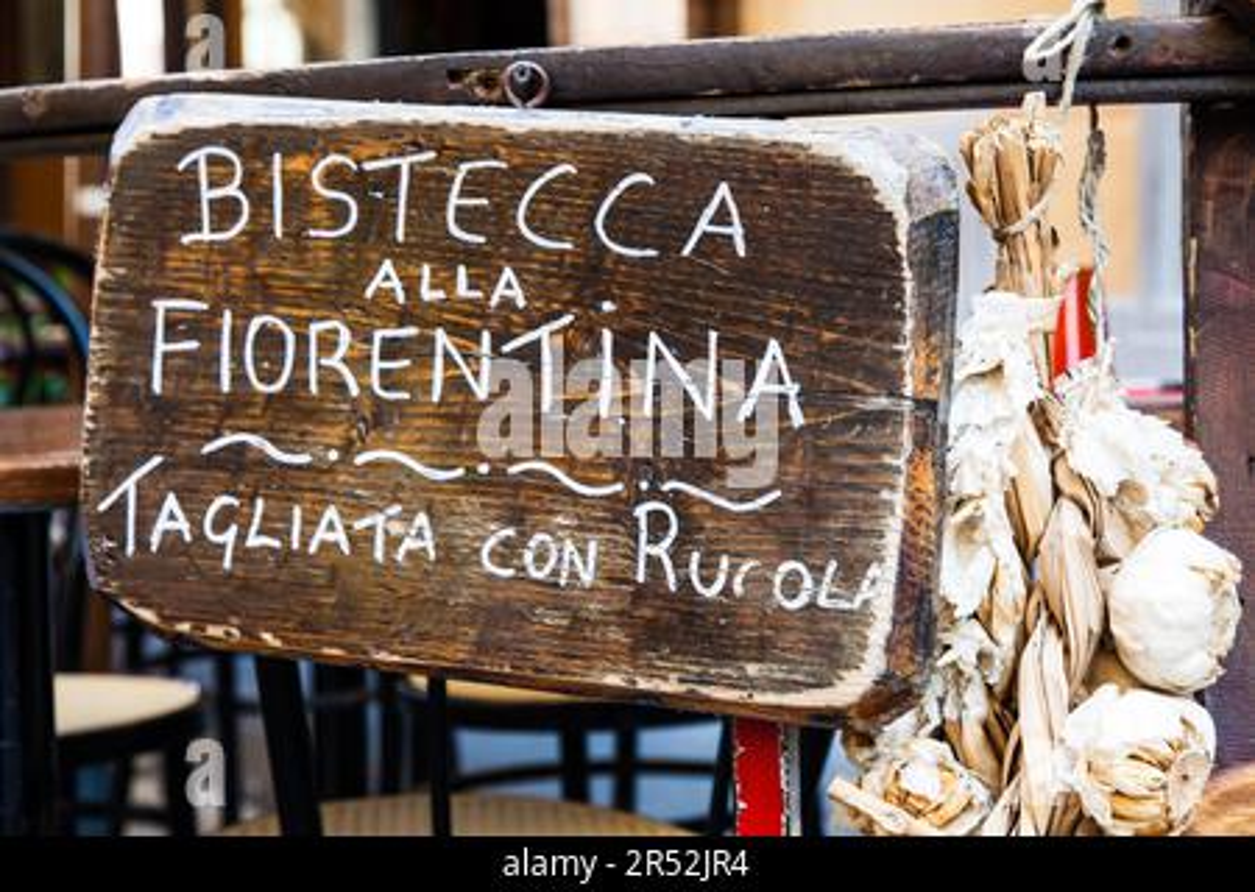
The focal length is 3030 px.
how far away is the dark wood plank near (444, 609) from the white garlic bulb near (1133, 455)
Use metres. Straight line: 0.29 meters.
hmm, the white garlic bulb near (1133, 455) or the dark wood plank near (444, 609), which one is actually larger The dark wood plank comes out bigger.
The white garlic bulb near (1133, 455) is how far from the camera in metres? That's 1.23 meters.
